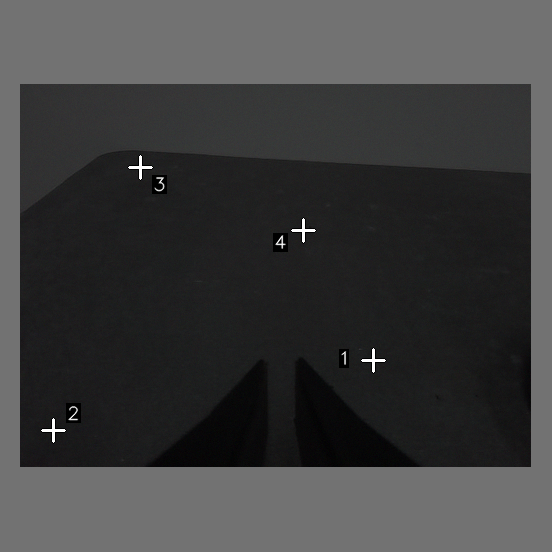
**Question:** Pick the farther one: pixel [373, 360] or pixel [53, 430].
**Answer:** pixel [373, 360]

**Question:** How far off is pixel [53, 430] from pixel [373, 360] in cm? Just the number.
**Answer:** 21.3

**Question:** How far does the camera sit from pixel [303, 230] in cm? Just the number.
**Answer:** 47.7

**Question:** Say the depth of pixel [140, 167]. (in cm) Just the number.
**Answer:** 63.9

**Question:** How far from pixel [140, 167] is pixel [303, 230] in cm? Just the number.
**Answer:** 32.0

